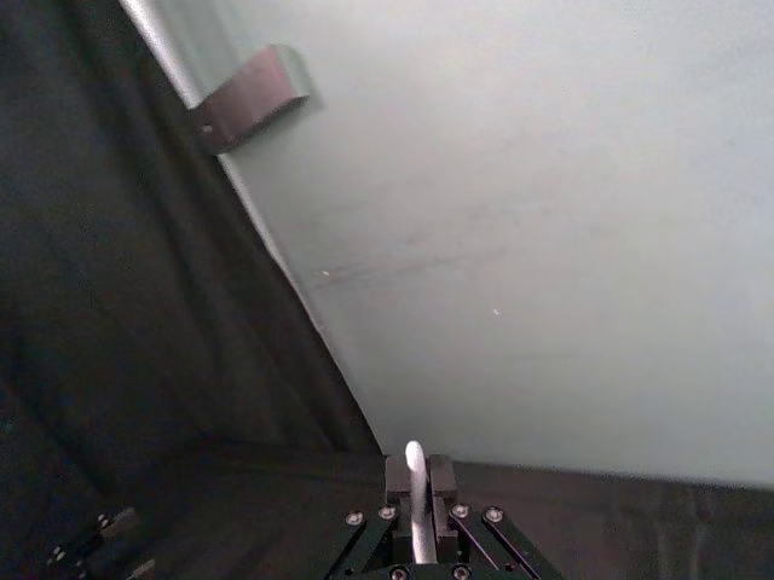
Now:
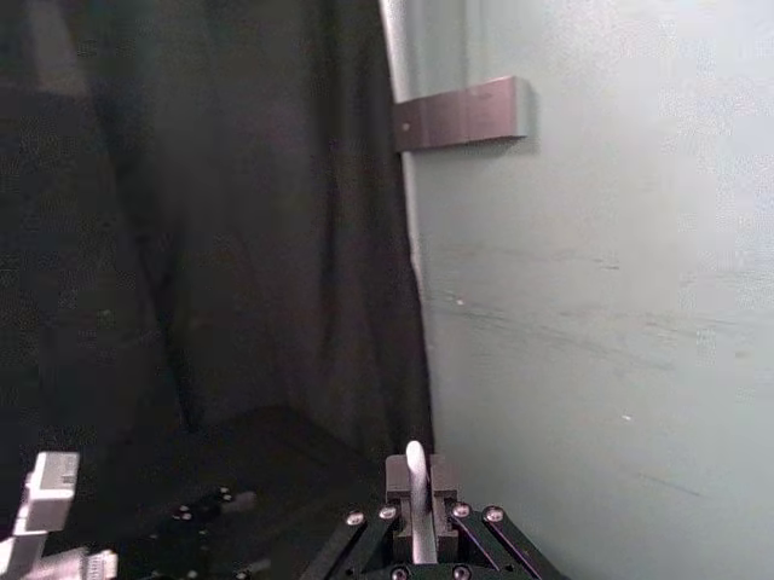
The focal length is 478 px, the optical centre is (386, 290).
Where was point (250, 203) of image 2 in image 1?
[80, 253]
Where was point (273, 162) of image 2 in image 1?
[89, 206]
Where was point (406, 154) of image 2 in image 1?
[222, 156]
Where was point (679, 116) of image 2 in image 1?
[412, 26]
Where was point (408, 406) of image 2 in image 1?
[322, 389]
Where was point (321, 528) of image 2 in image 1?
[237, 523]
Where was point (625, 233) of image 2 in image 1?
[420, 147]
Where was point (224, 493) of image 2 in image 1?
[101, 520]
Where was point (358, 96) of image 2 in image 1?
[151, 116]
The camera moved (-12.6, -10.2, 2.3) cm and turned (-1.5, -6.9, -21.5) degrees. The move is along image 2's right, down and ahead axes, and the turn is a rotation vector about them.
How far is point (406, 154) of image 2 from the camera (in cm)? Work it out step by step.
In image 1: (222, 156)
Lens distortion: small
With the camera's turn undone = (222, 156) rotated by (1.5, 6.9, 21.5) degrees = (343, 107)
Parallax in x = 343 − 406 = -63 px
Pixels from centre = 343 − 386 = -43 px
Depth = (focal length × move right − pixels from centre × move ahead) / parallax = (478 × (-12.6) − (-43) × 2.3) / (-63) = (-6022.8 − (-98.9)) / (-63) = -5923.9 / (-63) = 94.0 cm
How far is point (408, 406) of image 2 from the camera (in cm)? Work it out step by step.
In image 1: (322, 389)
Lens distortion: small
With the camera's turn undone = (322, 389) rotated by (1.5, 6.9, 21.5) degrees = (350, 356)
Parallax in x = 350 − 408 = -58 px
Pixels from centre = 350 − 386 = -36 px
Depth = (focal length × move right − pixels from centre × move ahead) / parallax = (478 × (-12.6) − (-36) × 2.3) / (-58) = (-6022.8 − (-82.8)) / (-58) = -5940 / (-58) = 102.4 cm
